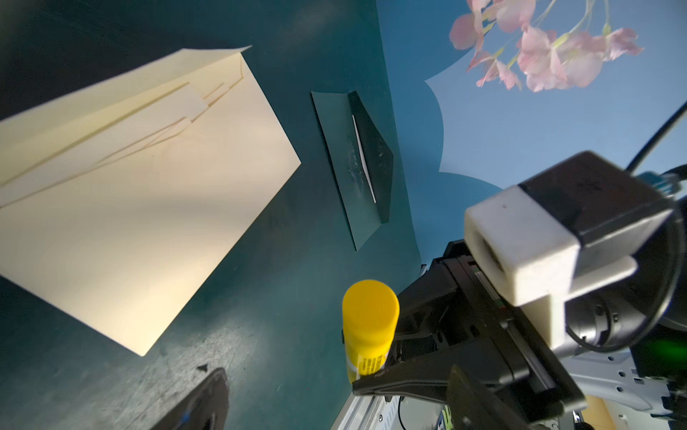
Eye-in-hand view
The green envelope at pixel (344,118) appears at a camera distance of thirty-eight centimetres.
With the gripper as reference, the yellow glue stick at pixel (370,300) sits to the right.
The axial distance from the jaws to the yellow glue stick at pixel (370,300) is two centimetres.
